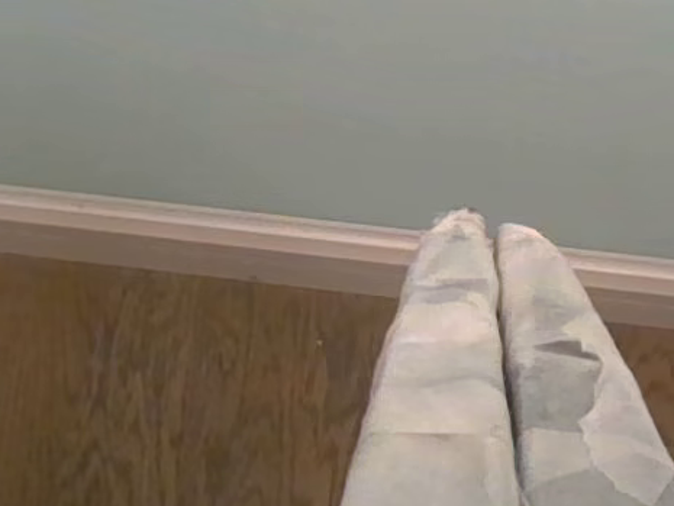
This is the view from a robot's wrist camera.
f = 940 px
What's the as-the-crow-flies distance from the point at (x=44, y=70) to the point at (x=58, y=158) (cm)?
Answer:
11.3
Compute the depth of the point at (x=89, y=399) in camera coordinates. [cm]
Answer:
73.6
What's the camera depth reading for the point at (x=384, y=171) (cm)?
Answer:
65.6
Estimate how far the point at (x=384, y=171) lies from the point at (x=48, y=287) in the physical scene. [cm]
Answer:
30.9
The point at (x=625, y=97) and the point at (x=48, y=287): which is further from the camera?
Answer:
point at (x=48, y=287)
Report the point-to-point distance between the point at (x=89, y=399) and the point at (x=625, y=97). [cm]
Answer:
45.7
